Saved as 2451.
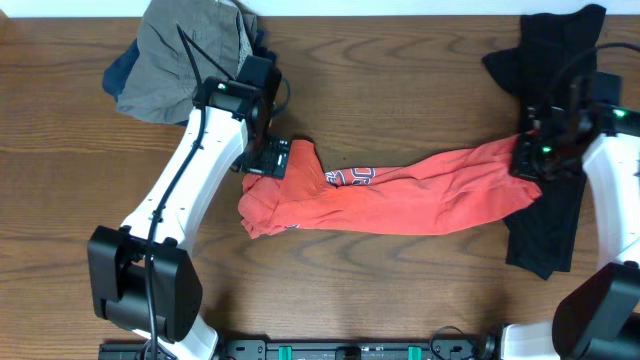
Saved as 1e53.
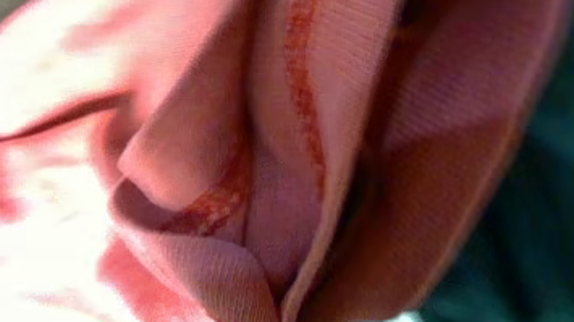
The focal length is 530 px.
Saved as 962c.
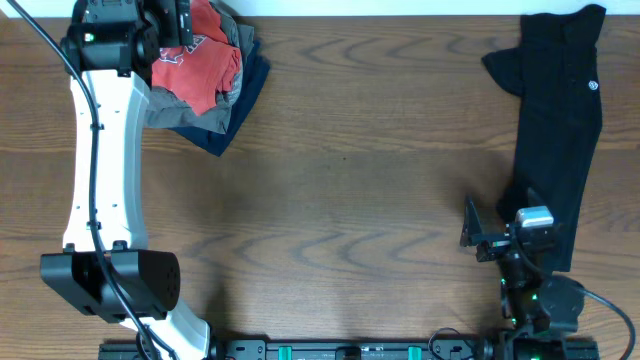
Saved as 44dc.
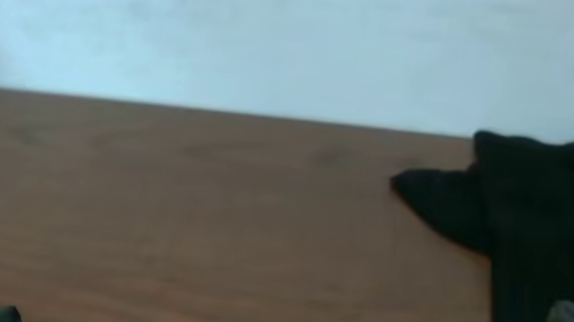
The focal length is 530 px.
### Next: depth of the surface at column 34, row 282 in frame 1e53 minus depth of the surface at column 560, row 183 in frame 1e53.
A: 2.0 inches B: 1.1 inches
A

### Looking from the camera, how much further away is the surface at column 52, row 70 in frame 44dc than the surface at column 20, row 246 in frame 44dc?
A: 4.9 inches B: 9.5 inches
B

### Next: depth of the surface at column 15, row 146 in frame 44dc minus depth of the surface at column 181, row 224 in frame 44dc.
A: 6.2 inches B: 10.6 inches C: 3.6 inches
C

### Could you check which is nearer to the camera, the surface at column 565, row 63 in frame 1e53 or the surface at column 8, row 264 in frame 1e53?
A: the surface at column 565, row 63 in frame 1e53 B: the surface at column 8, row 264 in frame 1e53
A

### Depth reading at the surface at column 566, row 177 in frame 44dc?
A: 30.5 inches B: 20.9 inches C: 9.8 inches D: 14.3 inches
B

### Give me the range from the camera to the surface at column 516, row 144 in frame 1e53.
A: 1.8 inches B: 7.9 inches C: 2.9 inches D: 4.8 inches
B

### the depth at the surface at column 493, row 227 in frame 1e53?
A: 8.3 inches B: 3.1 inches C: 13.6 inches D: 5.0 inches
A

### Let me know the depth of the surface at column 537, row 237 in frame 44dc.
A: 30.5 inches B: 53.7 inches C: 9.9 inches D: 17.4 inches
D

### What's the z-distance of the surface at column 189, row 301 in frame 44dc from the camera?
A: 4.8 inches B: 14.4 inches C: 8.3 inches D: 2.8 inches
B

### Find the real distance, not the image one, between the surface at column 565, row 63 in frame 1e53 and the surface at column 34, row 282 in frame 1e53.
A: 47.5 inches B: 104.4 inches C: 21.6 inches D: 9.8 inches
D

